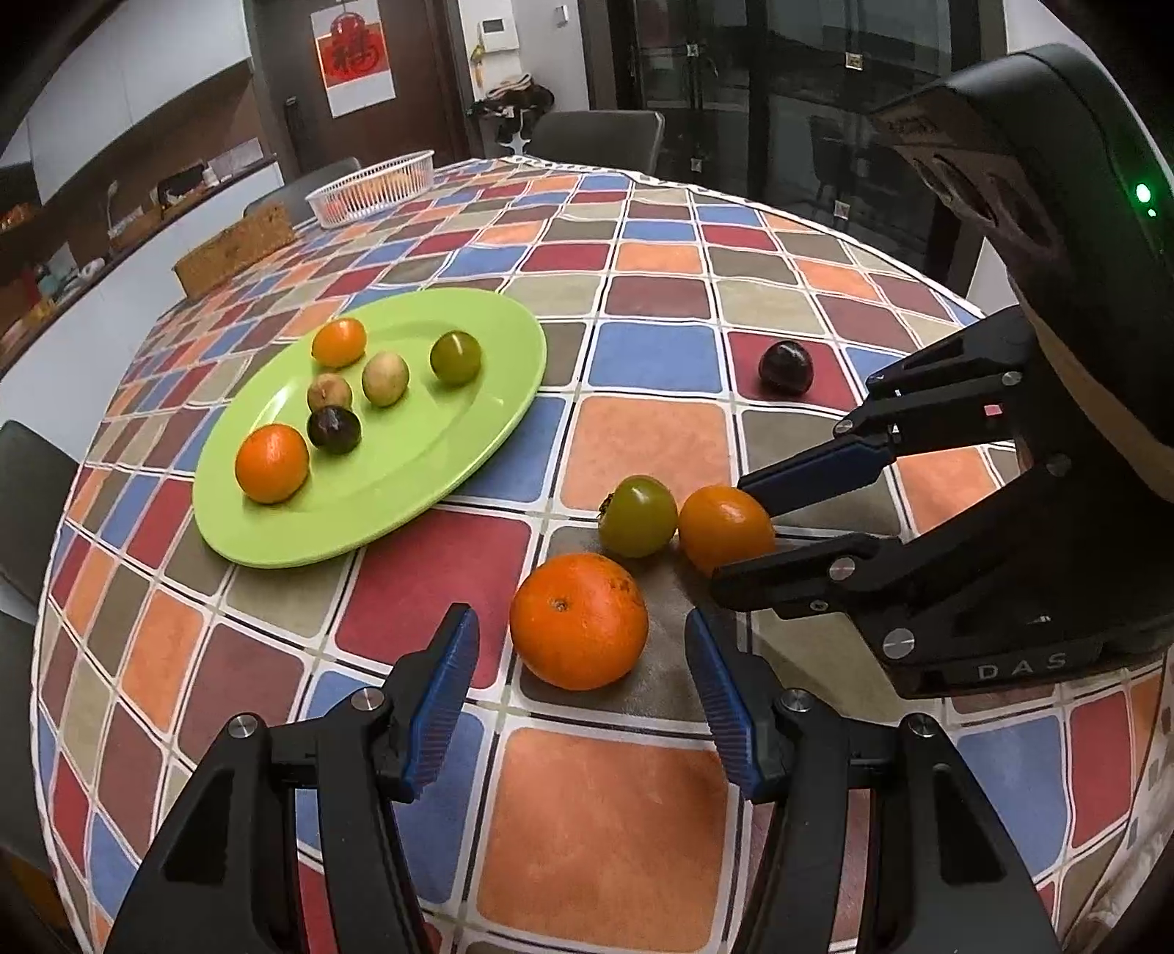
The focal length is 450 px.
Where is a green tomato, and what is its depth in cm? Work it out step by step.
Position in the image: (637, 518)
Edges: (609, 495), (666, 544)
Size in the image = sqrt((666 - 609)**2 + (544 - 495)**2) = 75 px
Physical size ~ 2.5 cm
Depth = focal length * physical size / size in the image = 450 * 2.5 / 75 = 15.0 cm
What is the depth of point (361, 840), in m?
0.04
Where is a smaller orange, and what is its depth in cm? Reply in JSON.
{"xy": [271, 468], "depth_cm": 17.0}
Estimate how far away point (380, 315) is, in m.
0.28
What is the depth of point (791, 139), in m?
0.93
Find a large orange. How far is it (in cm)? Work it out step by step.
Position in the image: (577, 614)
Edges: (548, 561), (609, 682)
Size in the image = sqrt((609 - 548)**2 + (682 - 561)**2) = 136 px
Physical size ~ 3.8 cm
Depth = focal length * physical size / size in the image = 450 * 3.8 / 136 = 12.6 cm
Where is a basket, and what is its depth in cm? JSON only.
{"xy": [389, 183], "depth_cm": 60.5}
